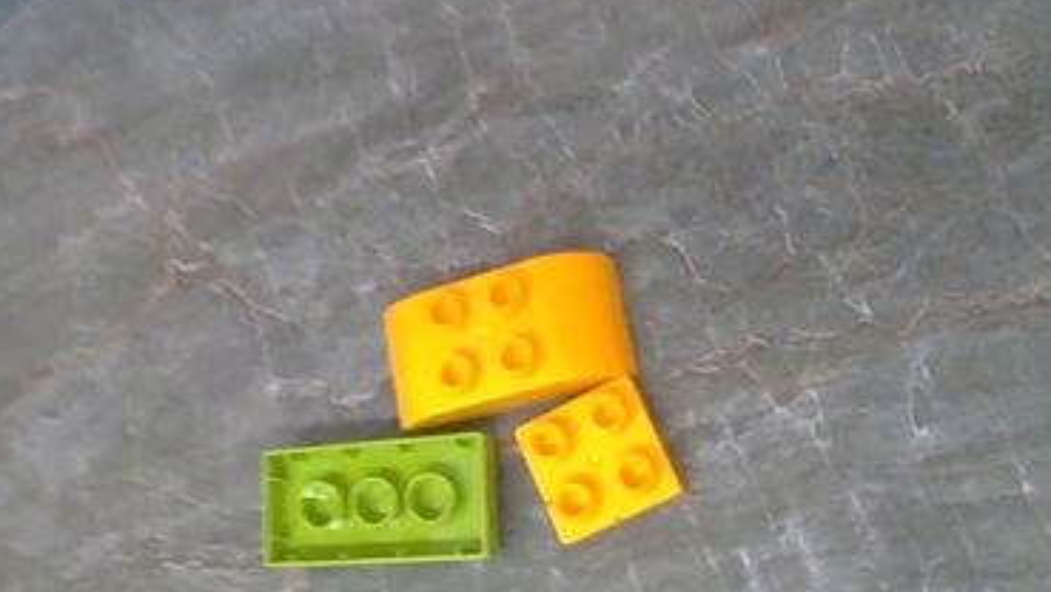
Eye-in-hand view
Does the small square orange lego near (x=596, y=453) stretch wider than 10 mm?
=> Yes
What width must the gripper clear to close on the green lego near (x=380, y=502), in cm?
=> 3.2 cm
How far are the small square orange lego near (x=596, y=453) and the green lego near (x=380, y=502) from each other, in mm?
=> 60 mm
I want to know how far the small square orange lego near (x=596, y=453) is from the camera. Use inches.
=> 10.6 in
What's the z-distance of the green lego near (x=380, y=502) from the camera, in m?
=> 0.296 m
